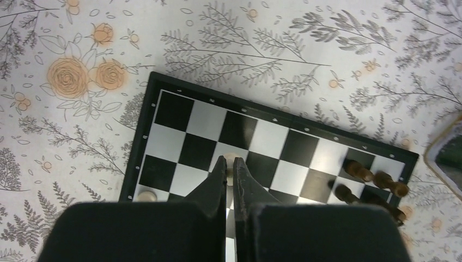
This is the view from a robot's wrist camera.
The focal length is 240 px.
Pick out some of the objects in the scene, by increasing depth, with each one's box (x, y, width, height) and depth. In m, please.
- black and white chessboard: [120, 73, 298, 133]; 0.225 m
- brown chess piece: [373, 171, 36, 27]; 0.235 m
- brown chess piece: [344, 160, 30, 22]; 0.235 m

